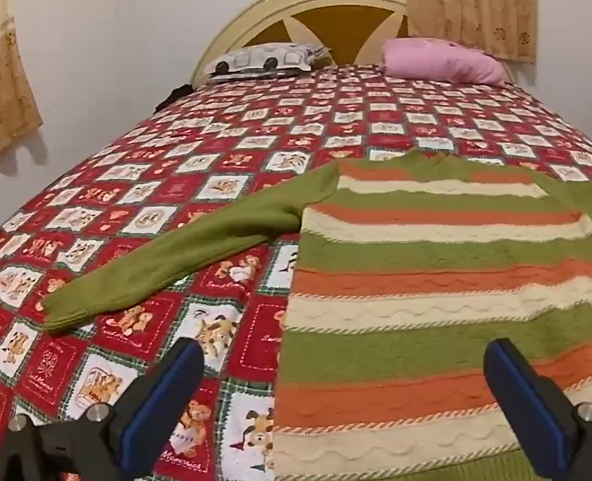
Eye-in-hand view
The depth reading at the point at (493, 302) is 26.3 centimetres.
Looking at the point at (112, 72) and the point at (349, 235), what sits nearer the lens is the point at (349, 235).
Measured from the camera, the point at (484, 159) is 54.7 centimetres away.
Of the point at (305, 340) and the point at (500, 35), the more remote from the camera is the point at (500, 35).
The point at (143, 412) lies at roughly 7.1 centimetres from the camera.
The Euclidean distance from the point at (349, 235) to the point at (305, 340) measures 15.0 centimetres.
